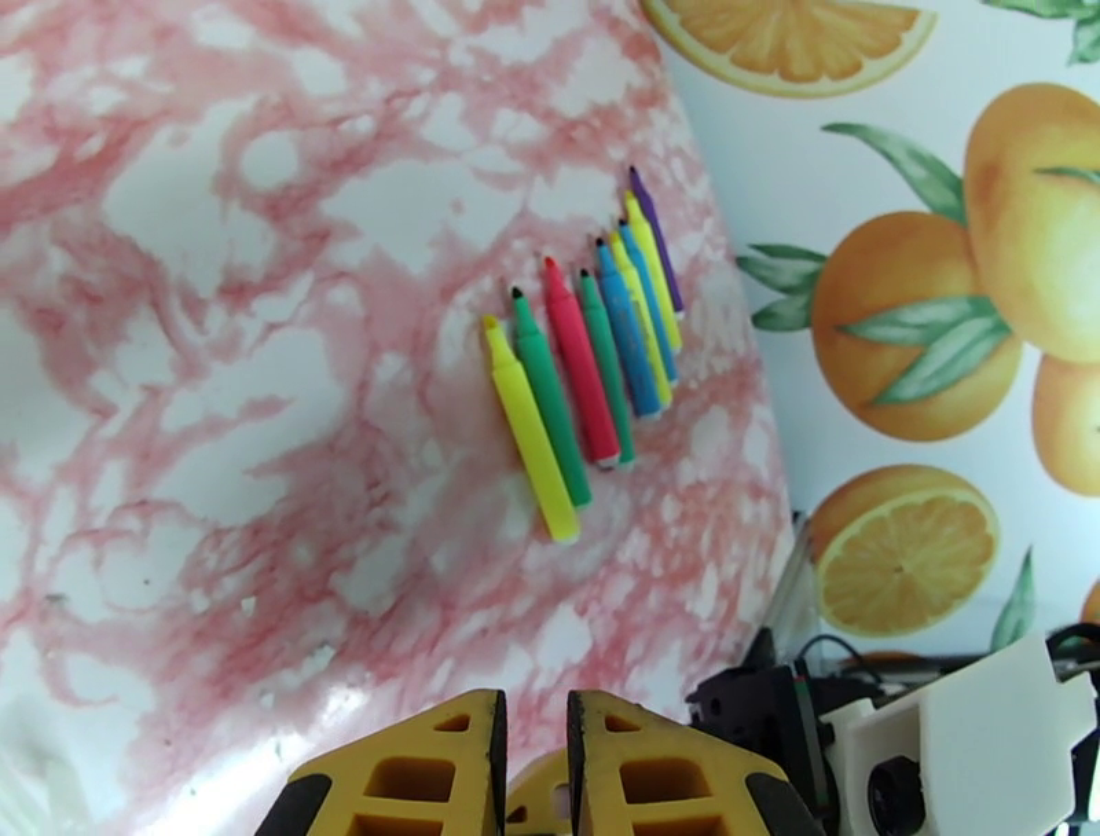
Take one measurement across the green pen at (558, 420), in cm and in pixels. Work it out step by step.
True span ≈ 11.8 cm
Opposite edges: (511, 291), (589, 503)
Span in the image = sqrt((589 - 511)^2 + (503 - 291)^2) = 226 px
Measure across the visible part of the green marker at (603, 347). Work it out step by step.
True span ≈ 11.8 cm
Opposite edges: (584, 269), (631, 461)
Span in the image = sqrt((631 - 584)^2 + (461 - 269)^2) = 198 px
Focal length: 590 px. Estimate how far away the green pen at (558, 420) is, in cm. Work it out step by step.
Depth = focal length * true span / span in the image = 590 * 11.8 / 226 = 30.8 cm
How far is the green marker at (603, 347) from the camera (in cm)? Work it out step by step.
Depth = focal length * true span / span in the image = 590 * 11.8 / 198 = 35.2 cm
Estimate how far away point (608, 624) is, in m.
0.341
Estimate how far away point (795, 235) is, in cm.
57.9
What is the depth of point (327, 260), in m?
0.218
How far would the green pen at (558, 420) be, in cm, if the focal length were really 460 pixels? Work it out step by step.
Depth = focal length * true span / span in the image = 460 * 11.8 / 226 = 24.0 cm
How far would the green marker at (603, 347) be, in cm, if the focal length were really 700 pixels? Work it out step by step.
Depth = focal length * true span / span in the image = 700 * 11.8 / 198 = 41.7 cm
